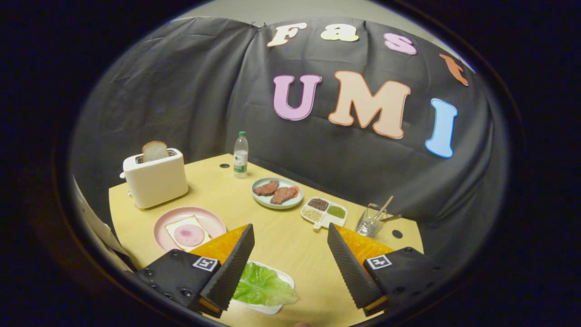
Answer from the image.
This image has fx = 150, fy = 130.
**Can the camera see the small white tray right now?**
Yes

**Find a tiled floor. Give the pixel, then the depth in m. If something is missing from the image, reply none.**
none

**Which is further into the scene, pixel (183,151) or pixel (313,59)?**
Pixel (183,151)

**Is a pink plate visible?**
Yes

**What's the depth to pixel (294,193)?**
0.595 m

